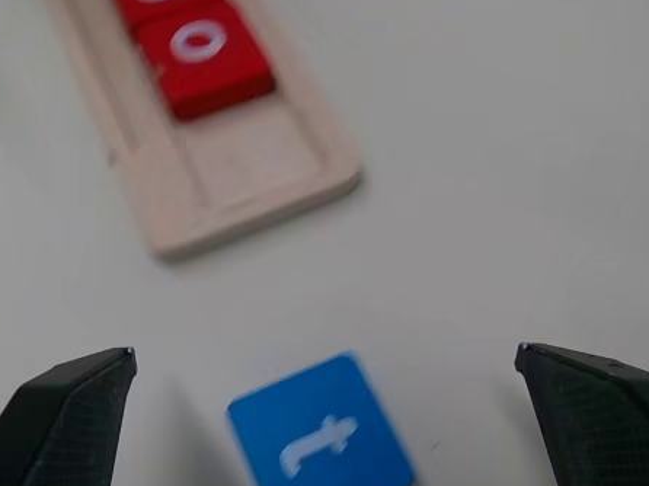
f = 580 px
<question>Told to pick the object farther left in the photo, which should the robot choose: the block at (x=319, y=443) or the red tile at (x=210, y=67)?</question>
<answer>The red tile.</answer>
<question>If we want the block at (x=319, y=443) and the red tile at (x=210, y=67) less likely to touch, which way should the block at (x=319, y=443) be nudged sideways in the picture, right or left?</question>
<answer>Right.</answer>
